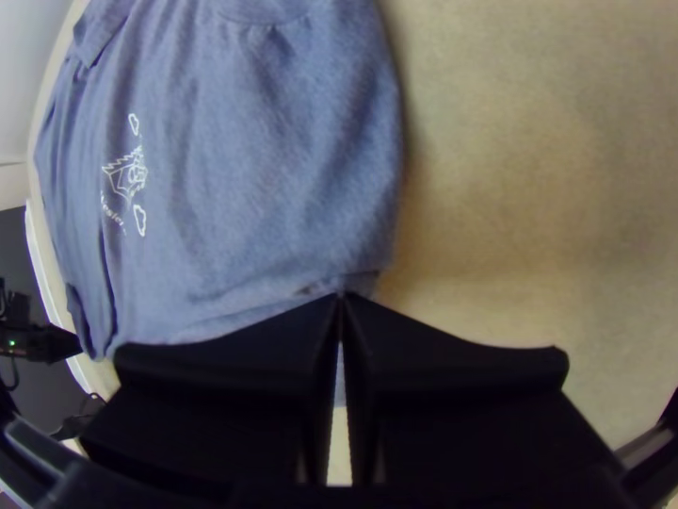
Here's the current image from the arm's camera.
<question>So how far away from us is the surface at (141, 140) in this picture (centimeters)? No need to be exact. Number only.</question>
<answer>16</answer>
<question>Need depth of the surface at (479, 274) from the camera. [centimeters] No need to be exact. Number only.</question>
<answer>11</answer>
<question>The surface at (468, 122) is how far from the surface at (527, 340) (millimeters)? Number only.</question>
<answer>81</answer>
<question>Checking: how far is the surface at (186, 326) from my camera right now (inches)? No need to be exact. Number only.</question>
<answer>7</answer>
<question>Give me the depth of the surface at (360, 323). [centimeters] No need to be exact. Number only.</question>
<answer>7</answer>
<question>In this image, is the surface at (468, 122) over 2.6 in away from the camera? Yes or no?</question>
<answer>yes</answer>
